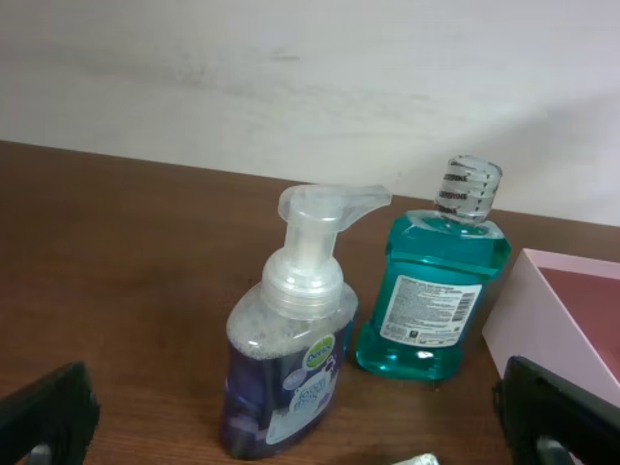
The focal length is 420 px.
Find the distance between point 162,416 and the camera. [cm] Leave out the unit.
26.7
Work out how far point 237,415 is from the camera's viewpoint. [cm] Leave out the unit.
23.0
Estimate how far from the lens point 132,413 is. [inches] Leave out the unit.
10.5
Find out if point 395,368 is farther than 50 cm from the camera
No.
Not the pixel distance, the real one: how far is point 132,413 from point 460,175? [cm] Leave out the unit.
25.1
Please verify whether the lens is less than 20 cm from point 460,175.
No.
